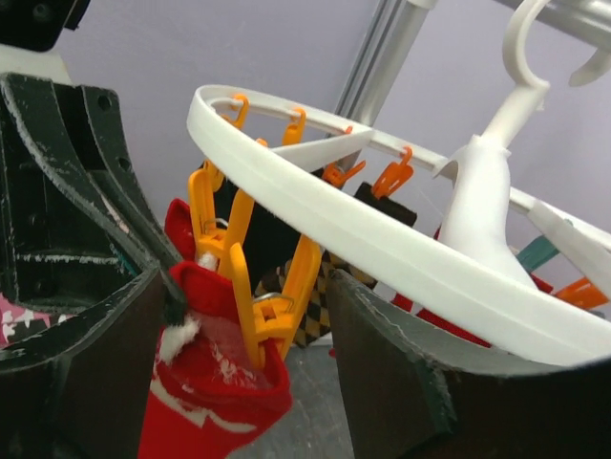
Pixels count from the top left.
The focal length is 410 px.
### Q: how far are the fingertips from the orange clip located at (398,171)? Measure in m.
0.286 m

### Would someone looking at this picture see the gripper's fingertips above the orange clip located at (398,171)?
no

